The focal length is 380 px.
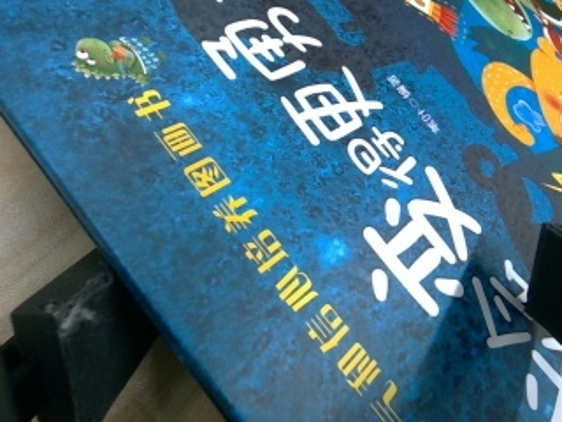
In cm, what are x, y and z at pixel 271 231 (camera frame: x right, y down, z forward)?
(-0.2, 0.4, 7.2)

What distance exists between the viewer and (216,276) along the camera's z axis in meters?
0.065

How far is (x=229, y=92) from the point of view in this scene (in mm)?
84

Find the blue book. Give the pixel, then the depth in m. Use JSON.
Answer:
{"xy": [313, 201], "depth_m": 0.078}

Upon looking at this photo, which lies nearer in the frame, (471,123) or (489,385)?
(489,385)

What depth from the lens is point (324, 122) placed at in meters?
0.089

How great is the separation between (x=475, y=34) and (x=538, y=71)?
36 mm

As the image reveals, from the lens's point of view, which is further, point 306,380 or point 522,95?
point 522,95

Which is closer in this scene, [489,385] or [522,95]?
[489,385]

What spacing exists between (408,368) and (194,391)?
58 mm

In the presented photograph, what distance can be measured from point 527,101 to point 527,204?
6.0cm

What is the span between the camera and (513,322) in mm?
82

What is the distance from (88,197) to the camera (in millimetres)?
64

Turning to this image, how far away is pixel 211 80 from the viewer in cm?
8.3

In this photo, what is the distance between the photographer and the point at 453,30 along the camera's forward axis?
142 millimetres

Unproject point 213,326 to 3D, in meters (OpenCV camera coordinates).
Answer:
(-0.011, 0.018, 0.062)

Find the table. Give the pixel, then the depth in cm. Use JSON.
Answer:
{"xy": [6, 231], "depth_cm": 10.1}

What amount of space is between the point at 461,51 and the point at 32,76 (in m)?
0.133

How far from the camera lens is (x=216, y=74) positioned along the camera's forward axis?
85 mm
